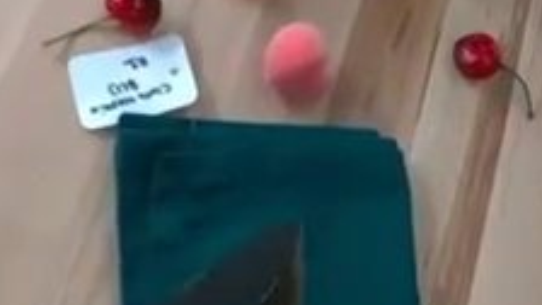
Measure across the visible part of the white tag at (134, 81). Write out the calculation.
True span ≈ 4.9 cm
Opposite edges: (73, 95), (189, 70)
Span in the image = sqrt((189 - 73)^2 + (95 - 70)^2) = 119 px
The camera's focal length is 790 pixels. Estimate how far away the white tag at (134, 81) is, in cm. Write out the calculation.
Distance from the camera = focal length * true span / span in the image = 790 * 4.9 / 119 = 32.5 cm
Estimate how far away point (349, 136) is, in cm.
35.3
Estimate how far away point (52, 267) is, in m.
0.31
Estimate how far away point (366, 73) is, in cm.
37.9
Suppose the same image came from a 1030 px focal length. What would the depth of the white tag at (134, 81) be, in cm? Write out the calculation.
Distance from the camera = focal length * true span / span in the image = 1030 * 4.9 / 119 = 42.4 cm
